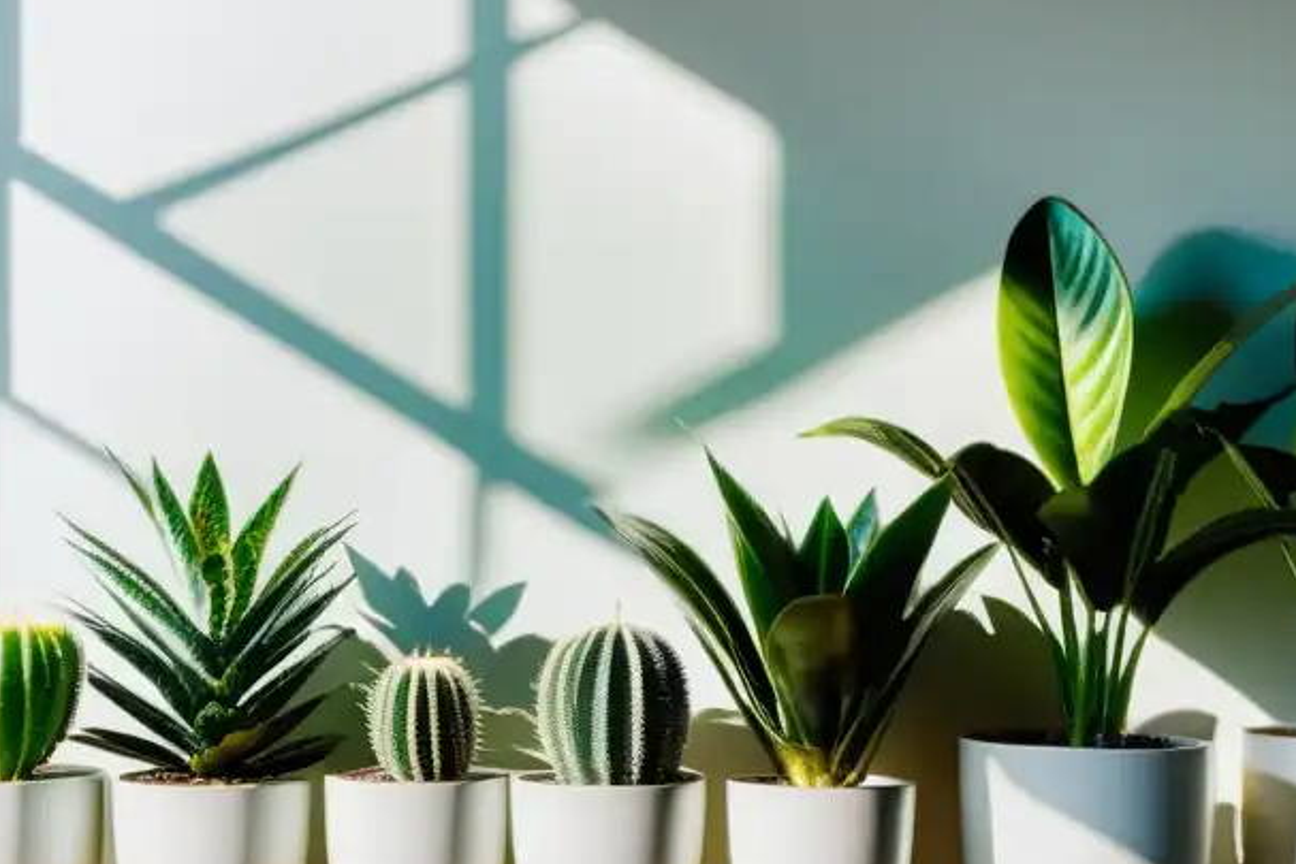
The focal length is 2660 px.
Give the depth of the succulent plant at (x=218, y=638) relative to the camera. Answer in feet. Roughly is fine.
5 feet

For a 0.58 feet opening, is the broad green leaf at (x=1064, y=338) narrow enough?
Yep

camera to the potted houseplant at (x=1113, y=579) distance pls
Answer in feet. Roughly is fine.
5 feet

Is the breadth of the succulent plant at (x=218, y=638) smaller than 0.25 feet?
Nope

